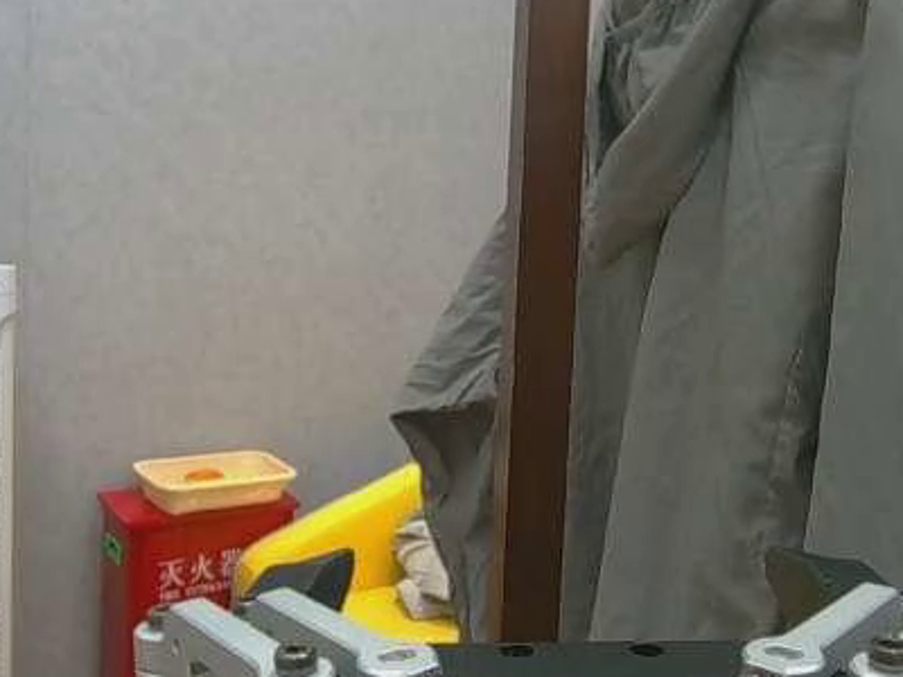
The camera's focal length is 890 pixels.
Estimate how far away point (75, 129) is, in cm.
174.4
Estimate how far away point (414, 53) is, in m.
2.155
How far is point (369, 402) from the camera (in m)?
2.186
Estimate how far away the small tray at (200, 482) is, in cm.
170.5
